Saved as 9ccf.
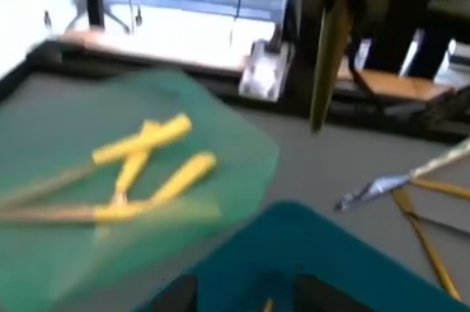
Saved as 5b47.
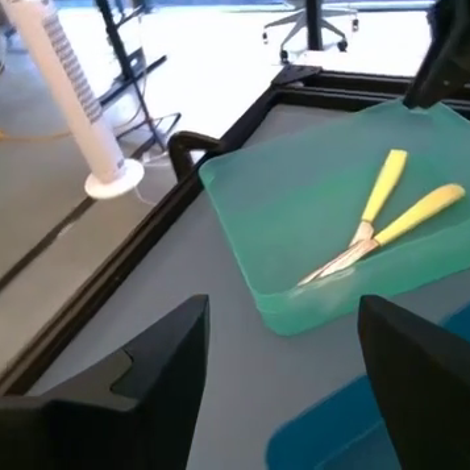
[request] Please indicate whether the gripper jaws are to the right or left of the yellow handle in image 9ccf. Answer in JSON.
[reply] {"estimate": "right"}
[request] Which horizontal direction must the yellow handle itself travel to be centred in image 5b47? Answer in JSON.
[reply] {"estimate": "left"}
